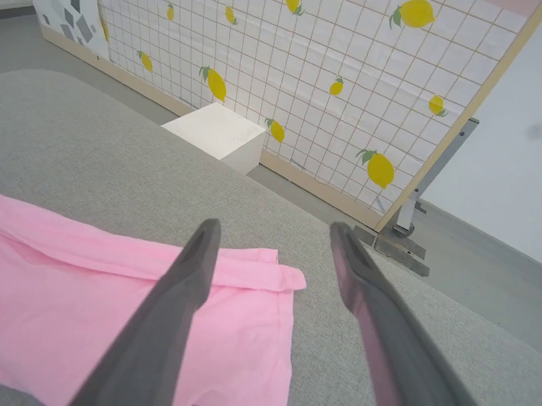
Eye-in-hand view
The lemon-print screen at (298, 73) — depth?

The depth is 75.6cm.

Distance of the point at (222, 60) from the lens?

86.1cm, roughly.

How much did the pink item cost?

The photo can't show what it cost.

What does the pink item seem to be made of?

Fabric

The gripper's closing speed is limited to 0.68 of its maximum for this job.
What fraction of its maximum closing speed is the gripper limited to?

It is limited to 0.68 of its maximum closing speed.

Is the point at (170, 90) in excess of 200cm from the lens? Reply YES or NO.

NO

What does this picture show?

Two dark gripper fingers reach over a grey surface with a pink cloth on it, with a white box and a lemon-patterned panel behind.

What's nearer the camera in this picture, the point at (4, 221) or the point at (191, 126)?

The point at (4, 221) is closer to the camera.

